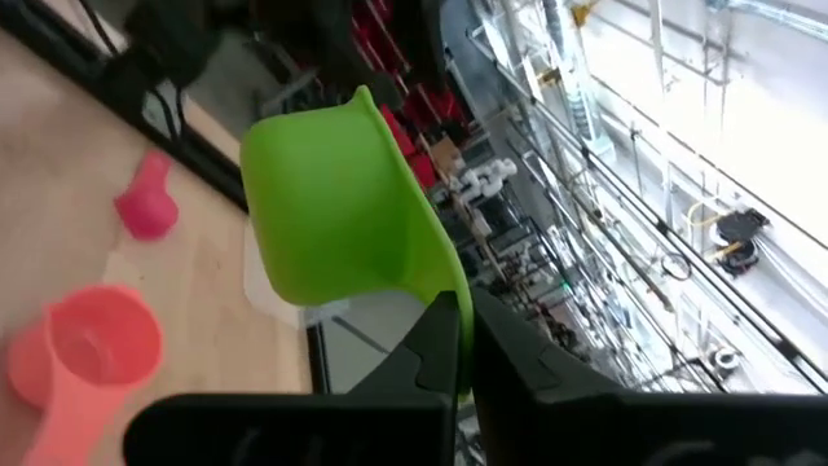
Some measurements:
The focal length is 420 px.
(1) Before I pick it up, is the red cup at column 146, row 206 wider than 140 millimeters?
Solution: no
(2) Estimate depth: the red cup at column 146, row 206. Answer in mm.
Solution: Close to 438 millimeters.
